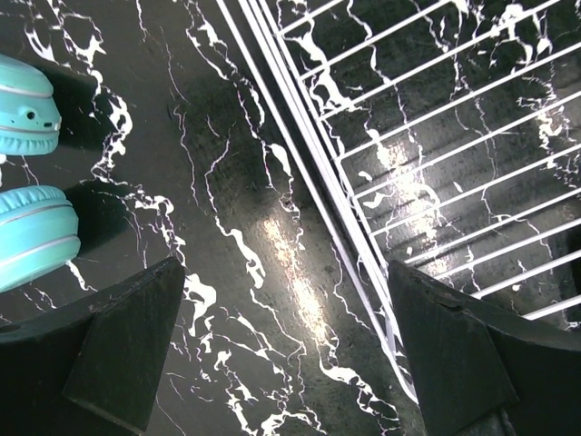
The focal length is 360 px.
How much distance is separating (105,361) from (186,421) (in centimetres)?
28.7

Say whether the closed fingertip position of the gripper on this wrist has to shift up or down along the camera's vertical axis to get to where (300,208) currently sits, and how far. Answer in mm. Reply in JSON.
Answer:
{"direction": "up", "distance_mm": 29}

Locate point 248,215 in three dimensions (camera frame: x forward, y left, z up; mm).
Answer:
(277, 34, 4)

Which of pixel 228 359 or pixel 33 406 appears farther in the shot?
pixel 228 359

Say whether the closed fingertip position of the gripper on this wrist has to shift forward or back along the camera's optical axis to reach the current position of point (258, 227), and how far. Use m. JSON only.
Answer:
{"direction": "forward", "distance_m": 0.130}

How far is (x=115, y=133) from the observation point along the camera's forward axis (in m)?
0.269

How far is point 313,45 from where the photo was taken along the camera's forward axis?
24.8 cm

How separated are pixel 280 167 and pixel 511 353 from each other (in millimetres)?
217

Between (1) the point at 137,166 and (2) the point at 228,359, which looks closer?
(1) the point at 137,166

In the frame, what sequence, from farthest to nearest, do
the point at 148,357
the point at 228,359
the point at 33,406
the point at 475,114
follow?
1. the point at 228,359
2. the point at 475,114
3. the point at 148,357
4. the point at 33,406

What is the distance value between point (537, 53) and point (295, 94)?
6.64 inches

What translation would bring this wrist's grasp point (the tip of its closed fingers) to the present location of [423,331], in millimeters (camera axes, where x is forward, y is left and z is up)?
(-38, -44, -16)

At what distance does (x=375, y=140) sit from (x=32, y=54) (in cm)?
26.2

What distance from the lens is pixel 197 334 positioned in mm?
303

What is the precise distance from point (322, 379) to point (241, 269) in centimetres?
12.0

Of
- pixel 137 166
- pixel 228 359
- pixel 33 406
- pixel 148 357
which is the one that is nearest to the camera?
pixel 33 406

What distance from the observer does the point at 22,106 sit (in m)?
0.213

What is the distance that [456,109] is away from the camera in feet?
0.824

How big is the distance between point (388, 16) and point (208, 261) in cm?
22.4

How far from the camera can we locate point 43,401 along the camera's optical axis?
0.212 feet

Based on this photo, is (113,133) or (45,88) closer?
(45,88)

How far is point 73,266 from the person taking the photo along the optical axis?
0.296 m

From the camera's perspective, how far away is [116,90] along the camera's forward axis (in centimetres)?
26.2

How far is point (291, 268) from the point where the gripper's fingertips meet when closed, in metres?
0.137

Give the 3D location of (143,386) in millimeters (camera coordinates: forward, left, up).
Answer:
(108, 46, -51)

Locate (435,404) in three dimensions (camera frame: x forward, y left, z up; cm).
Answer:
(10.3, -4.2, -5.4)

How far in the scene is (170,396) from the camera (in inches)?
12.54
